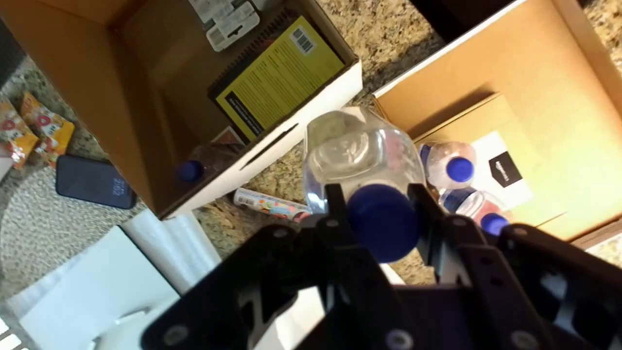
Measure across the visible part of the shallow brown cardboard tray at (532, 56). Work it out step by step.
Actual span ~ 39.6 cm
Edges: (464, 35), (591, 230)
Apparent span = sqrt((591 - 464)**2 + (230 - 35)**2) = 233 px
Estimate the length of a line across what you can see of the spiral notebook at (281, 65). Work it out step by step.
Actual span ~ 21.4 cm
Edges: (225, 114), (319, 34)
Apparent span = sqrt((319 - 225)**2 + (114 - 34)**2) = 123 px
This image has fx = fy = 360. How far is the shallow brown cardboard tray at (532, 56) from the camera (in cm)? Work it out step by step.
Distance = focal length * actual span / apparent span = 360 * 39.6 / 233 = 61.2 cm
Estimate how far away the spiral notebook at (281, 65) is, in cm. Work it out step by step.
Distance = focal length * actual span / apparent span = 360 * 21.4 / 123 = 62.6 cm
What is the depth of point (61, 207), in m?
0.630
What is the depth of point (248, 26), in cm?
62.8
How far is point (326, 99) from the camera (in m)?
0.459
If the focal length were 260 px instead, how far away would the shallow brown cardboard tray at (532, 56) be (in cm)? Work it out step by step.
Distance = focal length * actual span / apparent span = 260 * 39.6 / 233 = 44.2 cm
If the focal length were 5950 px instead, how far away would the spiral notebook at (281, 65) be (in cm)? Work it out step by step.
Distance = focal length * actual span / apparent span = 5950 * 21.4 / 123 = 1035.2 cm
